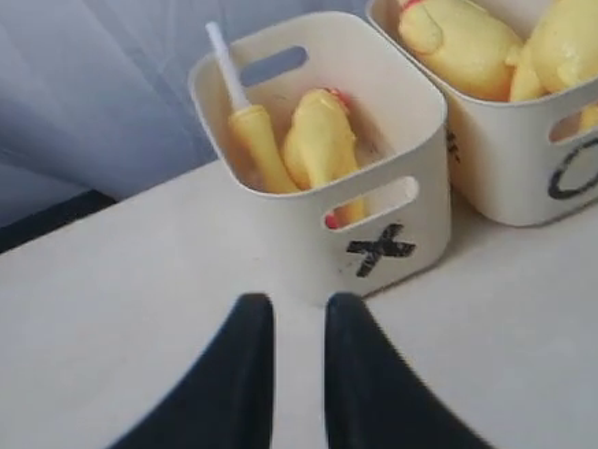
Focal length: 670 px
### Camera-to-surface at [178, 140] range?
93.4 cm

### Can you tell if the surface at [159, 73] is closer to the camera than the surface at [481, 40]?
no

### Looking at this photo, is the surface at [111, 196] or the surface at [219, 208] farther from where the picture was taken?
the surface at [111, 196]

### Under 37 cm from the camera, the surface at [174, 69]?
no

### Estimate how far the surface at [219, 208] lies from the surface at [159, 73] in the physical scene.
24.2 cm

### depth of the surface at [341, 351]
9.7 cm

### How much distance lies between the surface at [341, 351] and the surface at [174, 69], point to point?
80.0 cm

